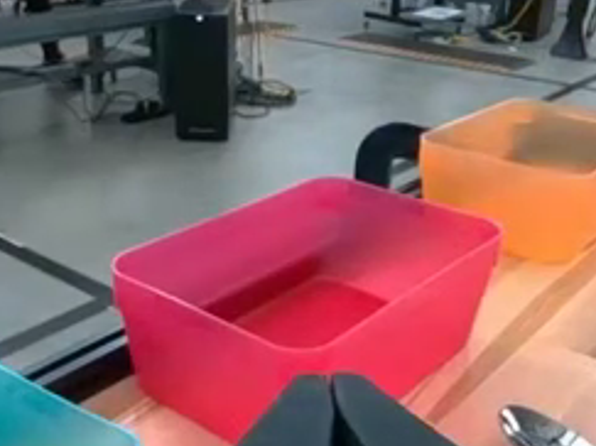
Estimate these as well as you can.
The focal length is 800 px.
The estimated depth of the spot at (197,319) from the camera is 13.2in.
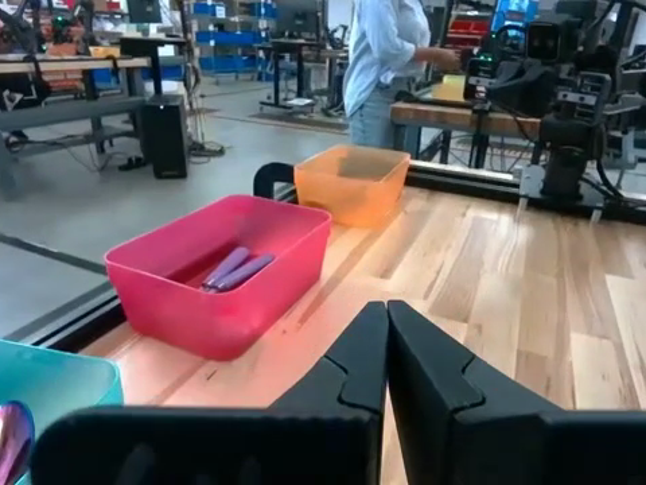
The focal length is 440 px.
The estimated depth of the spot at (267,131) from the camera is 208.8in.
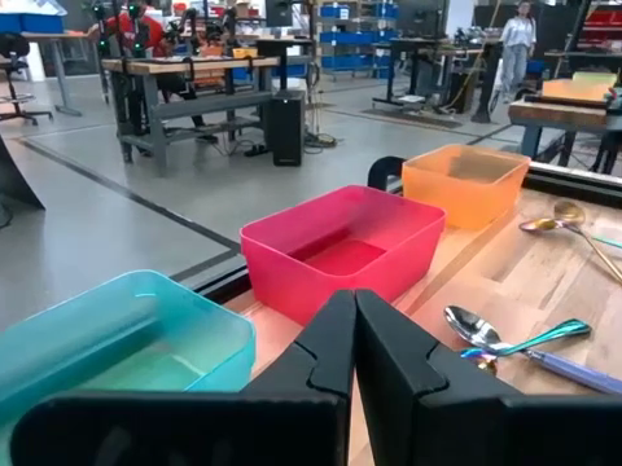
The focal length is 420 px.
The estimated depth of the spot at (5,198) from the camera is 116.6in.
